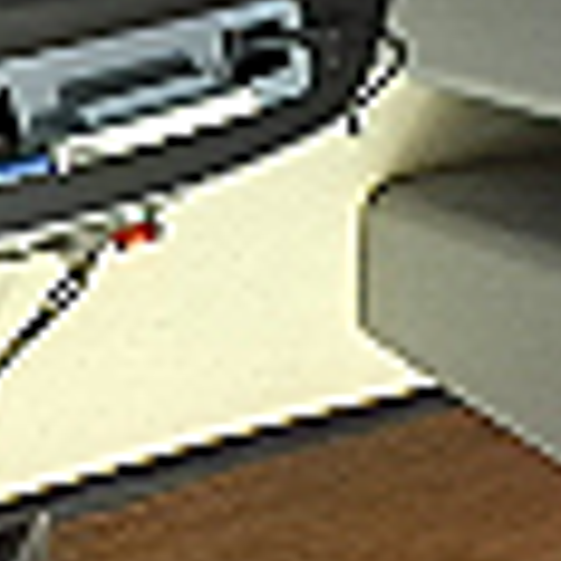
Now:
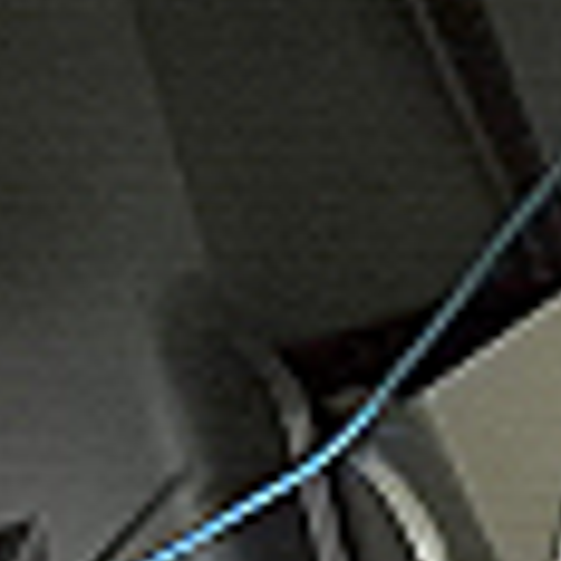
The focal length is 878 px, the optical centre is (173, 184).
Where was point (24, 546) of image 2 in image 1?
on the gripper
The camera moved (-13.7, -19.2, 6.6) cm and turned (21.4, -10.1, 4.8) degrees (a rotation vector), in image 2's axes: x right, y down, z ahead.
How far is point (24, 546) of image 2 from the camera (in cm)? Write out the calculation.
In image 1: it moves with the camera, so can't triangulate
Depth ~ 11.3 cm
